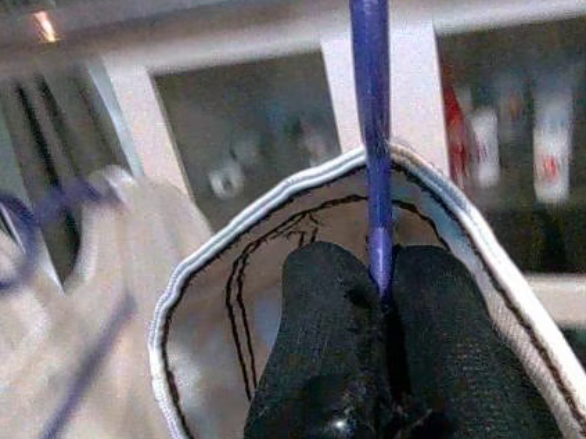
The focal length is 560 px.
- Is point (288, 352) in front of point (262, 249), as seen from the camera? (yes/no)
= yes
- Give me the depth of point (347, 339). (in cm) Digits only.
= 6.7
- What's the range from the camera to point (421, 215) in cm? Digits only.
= 9.7
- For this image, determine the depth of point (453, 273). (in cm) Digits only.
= 8.1
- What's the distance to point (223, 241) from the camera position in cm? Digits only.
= 11.1
